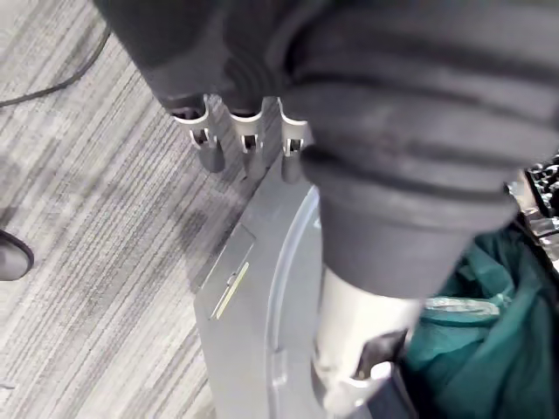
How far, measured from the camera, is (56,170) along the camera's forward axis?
0.404 metres

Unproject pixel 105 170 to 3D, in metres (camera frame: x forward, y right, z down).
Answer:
(0.429, -0.293, -0.075)

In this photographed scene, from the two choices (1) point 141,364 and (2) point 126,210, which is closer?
(2) point 126,210

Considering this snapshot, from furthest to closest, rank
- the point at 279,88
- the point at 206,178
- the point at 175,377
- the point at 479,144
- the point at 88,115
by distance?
the point at 175,377
the point at 206,178
the point at 88,115
the point at 279,88
the point at 479,144

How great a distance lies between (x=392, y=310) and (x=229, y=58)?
2.85 inches

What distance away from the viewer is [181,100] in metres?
0.100

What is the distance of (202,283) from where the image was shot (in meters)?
0.550

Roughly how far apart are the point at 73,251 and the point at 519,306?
58.5cm

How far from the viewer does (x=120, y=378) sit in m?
0.543

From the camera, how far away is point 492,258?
222mm

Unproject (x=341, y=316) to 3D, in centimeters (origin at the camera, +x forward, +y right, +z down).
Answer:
(7.1, 1.5, 2.7)

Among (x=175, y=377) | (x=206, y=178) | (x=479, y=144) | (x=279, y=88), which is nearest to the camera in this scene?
(x=479, y=144)

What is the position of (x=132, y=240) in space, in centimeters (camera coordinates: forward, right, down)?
(47.5, -27.6, 4.2)

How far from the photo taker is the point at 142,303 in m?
0.515

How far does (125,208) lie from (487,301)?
50.7 cm

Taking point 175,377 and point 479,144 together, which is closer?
point 479,144

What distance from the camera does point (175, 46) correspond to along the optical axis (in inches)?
2.50

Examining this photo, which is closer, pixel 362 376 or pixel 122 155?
pixel 362 376

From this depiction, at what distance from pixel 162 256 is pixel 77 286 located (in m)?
0.145

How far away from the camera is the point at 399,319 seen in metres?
0.065

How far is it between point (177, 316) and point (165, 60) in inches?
22.72

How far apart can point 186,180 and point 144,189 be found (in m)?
0.071

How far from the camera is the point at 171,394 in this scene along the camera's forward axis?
60.3 cm
